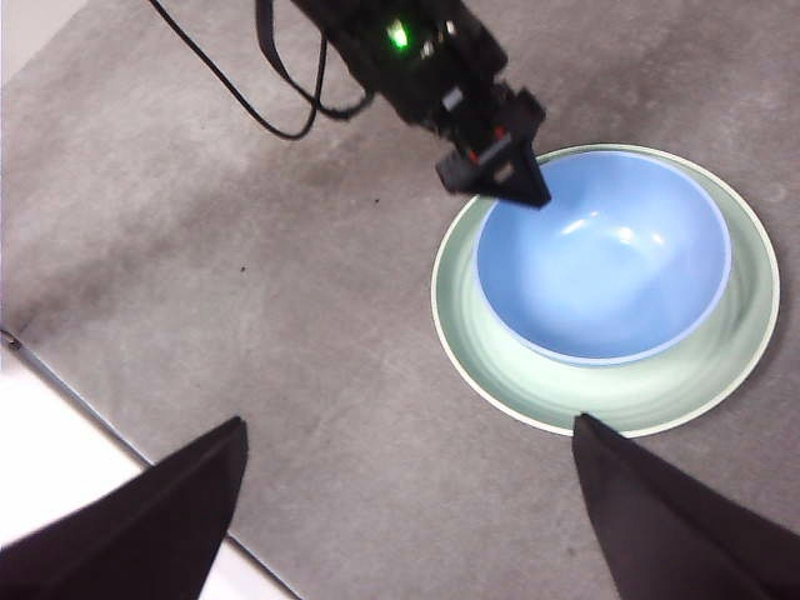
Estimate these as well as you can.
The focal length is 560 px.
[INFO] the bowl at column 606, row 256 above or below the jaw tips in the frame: Above
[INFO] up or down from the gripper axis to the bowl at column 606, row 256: Down
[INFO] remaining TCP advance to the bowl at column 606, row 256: 25.6 centimetres
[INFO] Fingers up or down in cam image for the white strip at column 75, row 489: Down
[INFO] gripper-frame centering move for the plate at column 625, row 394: Right 12.6 centimetres and down 10.0 centimetres
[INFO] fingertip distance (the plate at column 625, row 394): 24.4 centimetres
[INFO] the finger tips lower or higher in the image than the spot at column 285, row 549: Higher
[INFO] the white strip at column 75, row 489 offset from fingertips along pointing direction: 22.8 centimetres
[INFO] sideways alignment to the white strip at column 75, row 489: Left 24.2 centimetres
